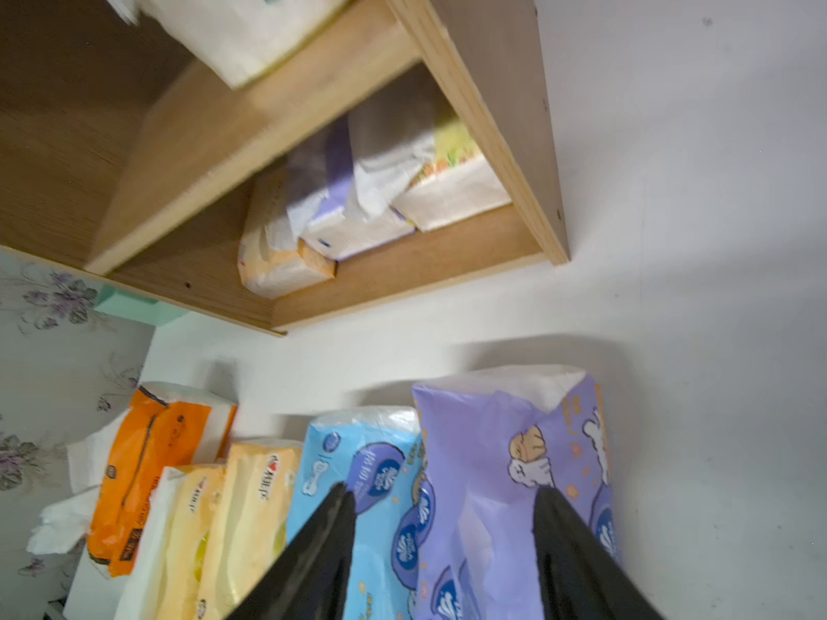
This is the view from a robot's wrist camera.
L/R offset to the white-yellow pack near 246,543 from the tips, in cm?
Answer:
13.0 centimetres left.
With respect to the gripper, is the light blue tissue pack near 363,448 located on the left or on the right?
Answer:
Left.
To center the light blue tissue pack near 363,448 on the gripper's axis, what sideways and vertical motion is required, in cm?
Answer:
4.7 centimetres left, then 8.5 centimetres down.
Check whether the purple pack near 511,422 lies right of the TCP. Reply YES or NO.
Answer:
YES.
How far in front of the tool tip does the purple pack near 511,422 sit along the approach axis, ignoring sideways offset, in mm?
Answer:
70 millimetres.
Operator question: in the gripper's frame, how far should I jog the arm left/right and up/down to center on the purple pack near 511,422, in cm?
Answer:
3.7 centimetres right, then 3.7 centimetres down.
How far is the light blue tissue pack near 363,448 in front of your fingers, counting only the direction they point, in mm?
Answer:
98 millimetres.
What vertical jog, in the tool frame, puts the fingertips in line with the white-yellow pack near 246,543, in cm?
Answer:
15.1 centimetres down.
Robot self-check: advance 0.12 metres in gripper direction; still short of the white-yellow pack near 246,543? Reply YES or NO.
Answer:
NO.
